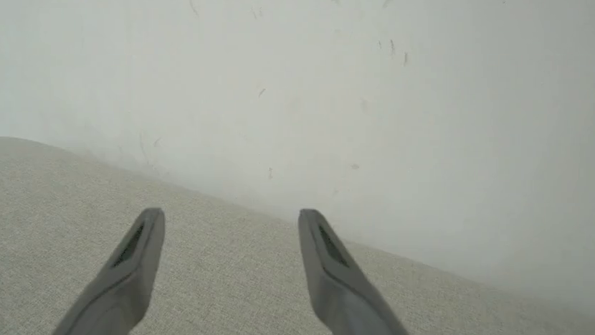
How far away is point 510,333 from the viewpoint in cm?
34.5

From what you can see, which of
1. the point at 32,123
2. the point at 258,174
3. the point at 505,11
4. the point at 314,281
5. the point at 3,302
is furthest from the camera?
the point at 32,123

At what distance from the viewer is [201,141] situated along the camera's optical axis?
58.6cm

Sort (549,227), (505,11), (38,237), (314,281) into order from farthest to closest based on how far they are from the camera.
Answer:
(549,227), (505,11), (38,237), (314,281)

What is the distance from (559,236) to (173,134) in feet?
1.846

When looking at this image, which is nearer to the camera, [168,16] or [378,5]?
[378,5]

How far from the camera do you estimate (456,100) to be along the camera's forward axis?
1.458ft

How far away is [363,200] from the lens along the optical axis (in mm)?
535

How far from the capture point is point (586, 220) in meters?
0.455

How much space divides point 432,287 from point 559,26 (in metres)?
0.286

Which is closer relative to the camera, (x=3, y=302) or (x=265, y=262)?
(x=3, y=302)

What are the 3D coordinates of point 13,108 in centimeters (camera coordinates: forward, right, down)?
(71.8, -66.1, -14.0)

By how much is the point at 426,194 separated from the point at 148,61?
18.43 inches

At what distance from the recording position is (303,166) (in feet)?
1.781

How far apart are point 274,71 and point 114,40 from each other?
0.295m

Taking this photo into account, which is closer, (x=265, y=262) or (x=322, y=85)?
(x=265, y=262)

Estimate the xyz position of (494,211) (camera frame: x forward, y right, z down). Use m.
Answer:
(0.484, 0.241, 0.056)

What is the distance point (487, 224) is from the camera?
494 mm

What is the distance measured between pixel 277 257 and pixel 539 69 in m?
0.334

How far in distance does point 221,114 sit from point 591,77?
1.442 ft

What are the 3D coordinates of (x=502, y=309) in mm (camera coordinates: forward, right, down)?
(376, 197, 139)

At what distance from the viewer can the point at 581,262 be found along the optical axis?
1.562 feet

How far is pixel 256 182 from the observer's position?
58.2cm
